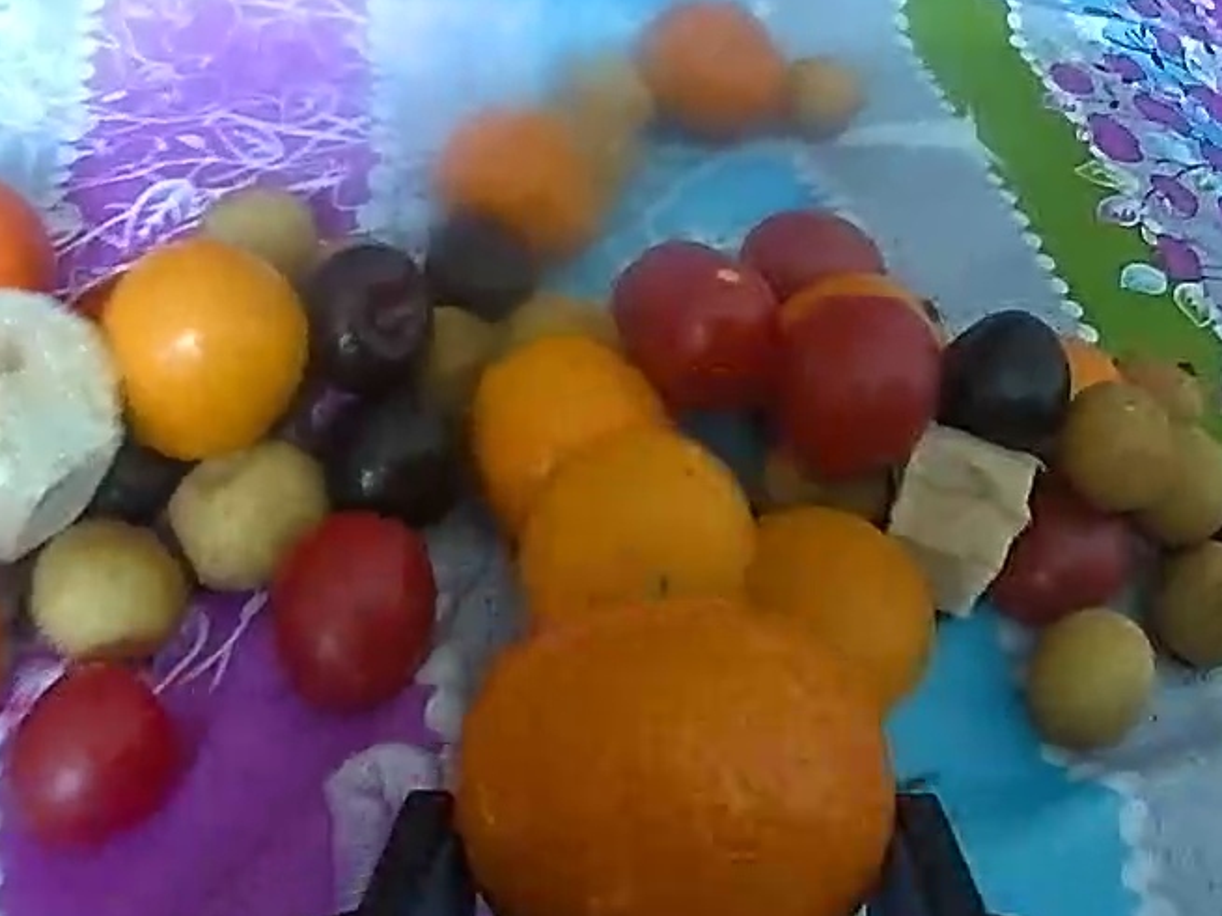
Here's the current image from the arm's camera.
- Does the width of the red tomato seen at (355, 588) exceed 1 centimetre? True or false?
- true
- How far is the orange seen at (666, 773) from the red tomato seen at (355, 588)? Reply in plain English.
- The actual distance between the orange seen at (666, 773) and the red tomato seen at (355, 588) is close to 8.4 centimetres.
